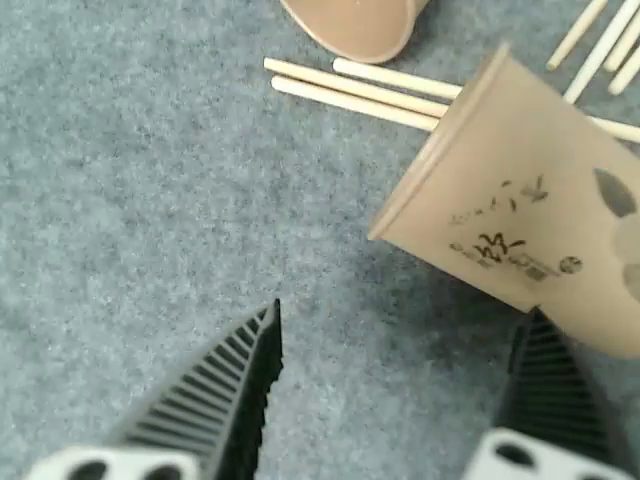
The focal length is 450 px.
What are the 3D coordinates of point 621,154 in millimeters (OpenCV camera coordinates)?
(75, -21, 111)

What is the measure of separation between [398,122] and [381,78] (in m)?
0.019

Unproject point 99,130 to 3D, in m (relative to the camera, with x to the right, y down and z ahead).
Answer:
(-0.093, -0.047, 0.194)

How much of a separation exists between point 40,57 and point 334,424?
0.201 meters

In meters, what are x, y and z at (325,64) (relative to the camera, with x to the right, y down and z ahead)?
(0.003, -0.073, 0.188)

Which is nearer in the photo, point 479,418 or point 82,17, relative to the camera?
point 479,418

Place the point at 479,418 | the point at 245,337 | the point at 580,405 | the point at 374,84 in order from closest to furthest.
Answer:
the point at 580,405
the point at 245,337
the point at 479,418
the point at 374,84

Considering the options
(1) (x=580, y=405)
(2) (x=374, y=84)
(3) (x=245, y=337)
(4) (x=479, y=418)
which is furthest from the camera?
(2) (x=374, y=84)

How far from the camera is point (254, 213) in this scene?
0.182 metres

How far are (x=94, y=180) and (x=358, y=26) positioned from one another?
126 mm

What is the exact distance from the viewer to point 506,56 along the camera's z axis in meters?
0.109

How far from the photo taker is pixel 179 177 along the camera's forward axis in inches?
7.38

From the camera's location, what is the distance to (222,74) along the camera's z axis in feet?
0.630

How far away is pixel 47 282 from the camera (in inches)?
7.31

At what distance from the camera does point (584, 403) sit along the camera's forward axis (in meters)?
0.084

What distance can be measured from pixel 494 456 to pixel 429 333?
3.94 inches

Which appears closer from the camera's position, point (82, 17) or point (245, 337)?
point (245, 337)

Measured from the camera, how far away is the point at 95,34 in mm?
201

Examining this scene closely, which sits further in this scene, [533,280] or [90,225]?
[90,225]

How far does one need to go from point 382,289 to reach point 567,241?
0.075 meters

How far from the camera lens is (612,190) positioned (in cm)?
10.8

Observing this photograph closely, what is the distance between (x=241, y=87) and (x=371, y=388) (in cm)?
13.2

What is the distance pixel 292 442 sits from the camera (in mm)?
167
